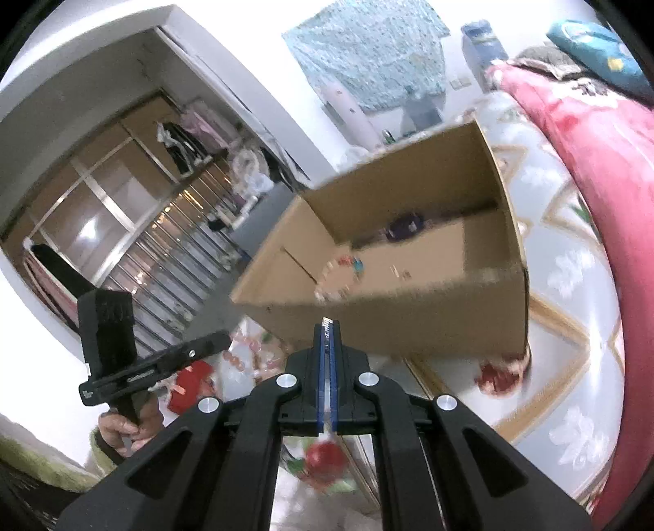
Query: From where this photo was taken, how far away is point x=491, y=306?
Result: 4.8 in
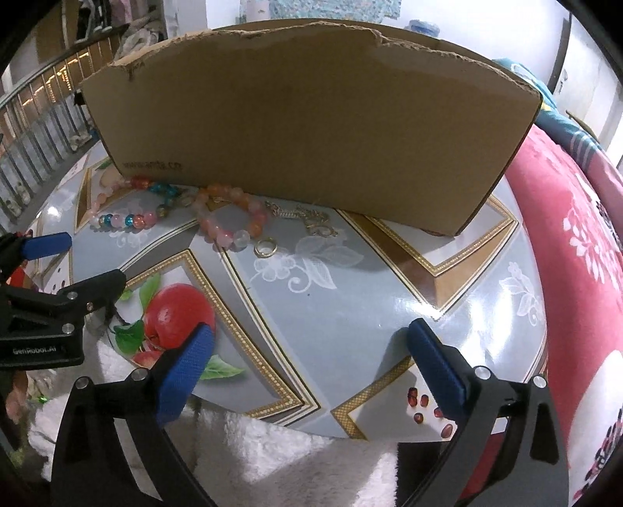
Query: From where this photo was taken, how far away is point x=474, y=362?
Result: 4.0 in
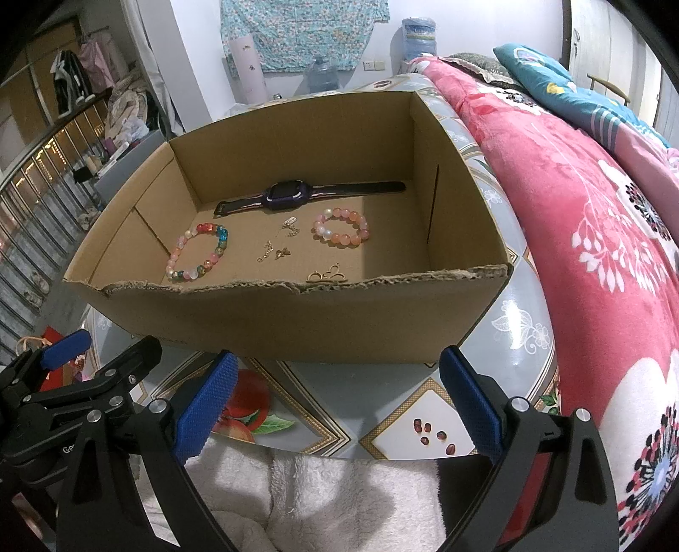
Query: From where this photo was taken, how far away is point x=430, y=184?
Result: 7.8 in
